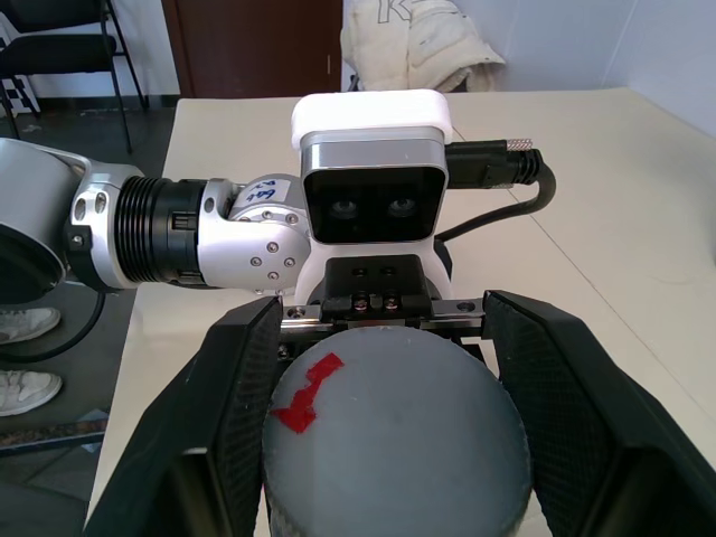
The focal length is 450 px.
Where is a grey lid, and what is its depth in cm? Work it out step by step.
Location: (414, 450)
Endpoints: (264, 431), (524, 431)
Span in pixels = 524 - 264 = 260 px
Physical span ≈ 4.6 cm
Distance from the camera = focal length · physical span / span in pixels = 450 · 4.6 / 260 = 8.0 cm
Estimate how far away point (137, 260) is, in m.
0.210
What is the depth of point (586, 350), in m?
0.069
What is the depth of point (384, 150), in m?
0.117
